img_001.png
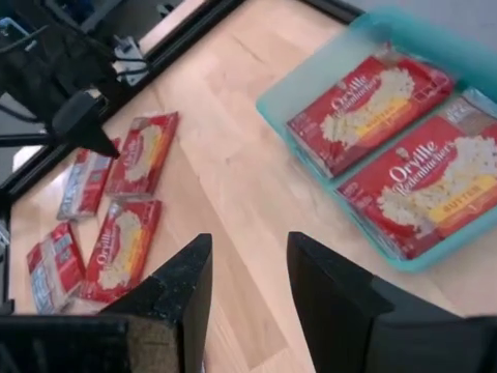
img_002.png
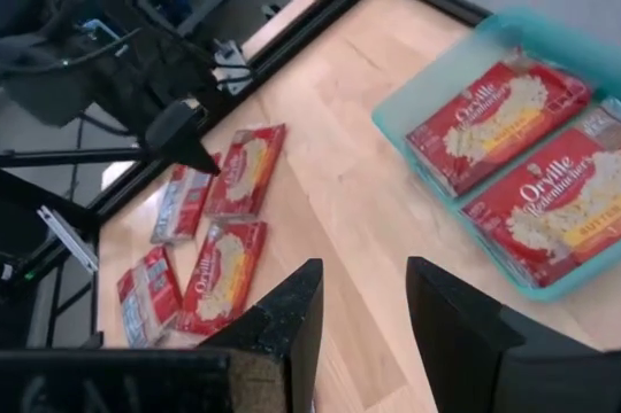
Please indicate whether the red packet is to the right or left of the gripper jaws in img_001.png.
Left
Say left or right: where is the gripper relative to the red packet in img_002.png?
Right
